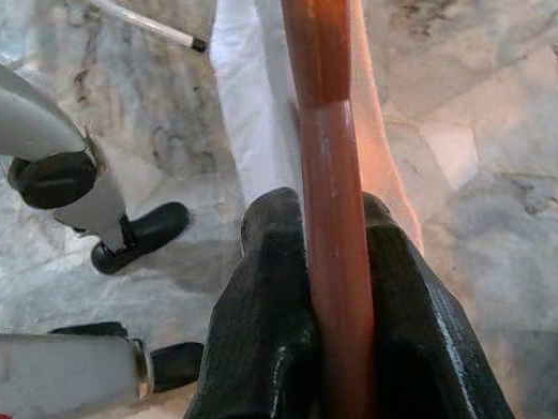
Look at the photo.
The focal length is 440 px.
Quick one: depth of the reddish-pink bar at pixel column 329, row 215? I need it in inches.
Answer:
2.3 in
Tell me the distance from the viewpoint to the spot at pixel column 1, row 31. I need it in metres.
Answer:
1.028 m
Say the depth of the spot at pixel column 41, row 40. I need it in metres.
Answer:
1.012 m
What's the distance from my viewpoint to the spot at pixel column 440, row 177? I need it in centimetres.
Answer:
86.8 cm
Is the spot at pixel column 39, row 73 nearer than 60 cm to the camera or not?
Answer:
nope
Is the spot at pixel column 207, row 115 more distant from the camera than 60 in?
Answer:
nope
